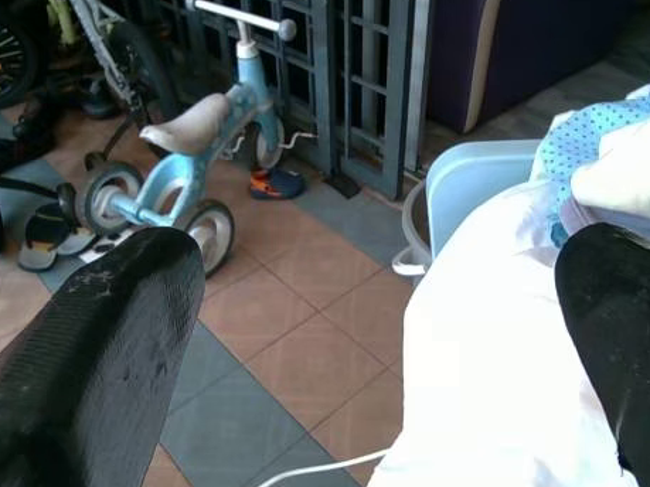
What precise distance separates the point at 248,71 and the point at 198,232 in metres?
0.416

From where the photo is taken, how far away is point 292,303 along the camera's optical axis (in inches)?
46.81

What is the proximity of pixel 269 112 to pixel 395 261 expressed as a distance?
51.6cm

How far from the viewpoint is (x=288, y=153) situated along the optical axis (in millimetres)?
1543

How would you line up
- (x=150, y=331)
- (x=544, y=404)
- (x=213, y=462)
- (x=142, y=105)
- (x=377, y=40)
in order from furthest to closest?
(x=142, y=105) → (x=377, y=40) → (x=213, y=462) → (x=544, y=404) → (x=150, y=331)

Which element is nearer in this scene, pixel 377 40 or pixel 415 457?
pixel 415 457

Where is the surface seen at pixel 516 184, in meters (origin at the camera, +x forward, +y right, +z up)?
(0.434, 0.147, 0.045)

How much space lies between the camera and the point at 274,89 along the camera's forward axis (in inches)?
57.85

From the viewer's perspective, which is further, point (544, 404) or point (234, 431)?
point (234, 431)

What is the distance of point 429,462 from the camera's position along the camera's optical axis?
28.5 cm

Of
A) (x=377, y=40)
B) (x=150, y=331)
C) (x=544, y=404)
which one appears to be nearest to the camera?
(x=150, y=331)

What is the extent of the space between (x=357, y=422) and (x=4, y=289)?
81.1cm

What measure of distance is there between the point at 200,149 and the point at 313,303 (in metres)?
0.414

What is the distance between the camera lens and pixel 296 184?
143.0cm

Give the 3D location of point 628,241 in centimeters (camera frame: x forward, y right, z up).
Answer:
(8.8, 4.8, 0.0)

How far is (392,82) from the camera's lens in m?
1.224

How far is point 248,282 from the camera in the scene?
48.71 inches

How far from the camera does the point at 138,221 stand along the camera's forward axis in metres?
1.292

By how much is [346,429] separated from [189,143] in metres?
0.663

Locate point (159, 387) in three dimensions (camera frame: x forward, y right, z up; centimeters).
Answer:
(8.3, -2.3, -2.0)

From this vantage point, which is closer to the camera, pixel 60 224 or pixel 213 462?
pixel 213 462

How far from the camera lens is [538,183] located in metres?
0.374

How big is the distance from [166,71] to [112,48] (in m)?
0.231
